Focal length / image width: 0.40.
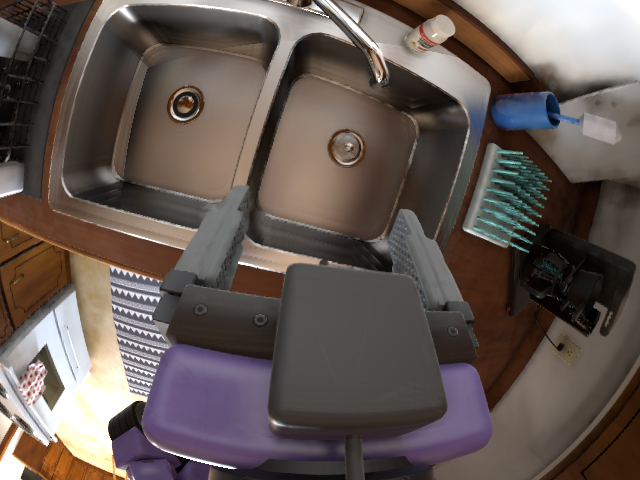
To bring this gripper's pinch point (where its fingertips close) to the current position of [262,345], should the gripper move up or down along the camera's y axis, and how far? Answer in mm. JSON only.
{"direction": "down", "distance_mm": 43}

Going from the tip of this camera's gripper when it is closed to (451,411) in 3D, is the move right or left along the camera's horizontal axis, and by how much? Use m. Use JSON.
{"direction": "right", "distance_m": 0.033}

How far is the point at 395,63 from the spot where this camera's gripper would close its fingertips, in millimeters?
373

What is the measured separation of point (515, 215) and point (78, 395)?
351.7 cm

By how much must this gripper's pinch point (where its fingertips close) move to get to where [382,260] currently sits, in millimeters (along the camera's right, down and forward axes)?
(134, 60, 386)

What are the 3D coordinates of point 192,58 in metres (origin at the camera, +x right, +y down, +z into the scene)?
(-0.286, -0.407, 0.419)

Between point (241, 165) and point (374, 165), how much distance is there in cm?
33.5

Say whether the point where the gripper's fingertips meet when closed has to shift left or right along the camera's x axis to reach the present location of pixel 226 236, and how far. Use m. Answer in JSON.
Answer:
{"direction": "left", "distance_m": 0.043}

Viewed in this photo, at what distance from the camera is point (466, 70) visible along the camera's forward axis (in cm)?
37.5

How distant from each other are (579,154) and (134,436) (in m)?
1.121

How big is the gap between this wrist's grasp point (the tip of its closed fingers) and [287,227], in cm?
39.5

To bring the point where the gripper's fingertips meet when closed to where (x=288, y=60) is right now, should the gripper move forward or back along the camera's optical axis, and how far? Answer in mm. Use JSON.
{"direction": "forward", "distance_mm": 170}

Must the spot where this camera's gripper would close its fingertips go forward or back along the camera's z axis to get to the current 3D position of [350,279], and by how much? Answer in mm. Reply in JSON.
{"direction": "back", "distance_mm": 103}

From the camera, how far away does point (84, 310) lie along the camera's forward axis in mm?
1225

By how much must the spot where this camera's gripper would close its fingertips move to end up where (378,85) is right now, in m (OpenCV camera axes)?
(0.069, -0.173, 0.108)

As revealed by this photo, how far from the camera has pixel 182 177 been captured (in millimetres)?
501

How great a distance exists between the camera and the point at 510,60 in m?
0.321

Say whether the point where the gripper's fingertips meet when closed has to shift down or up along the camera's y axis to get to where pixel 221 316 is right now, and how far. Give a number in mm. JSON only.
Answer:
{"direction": "down", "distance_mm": 37}

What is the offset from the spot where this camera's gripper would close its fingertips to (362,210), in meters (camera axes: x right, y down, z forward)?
(0.101, -0.056, 0.450)

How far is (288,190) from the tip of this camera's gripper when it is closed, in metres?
0.419
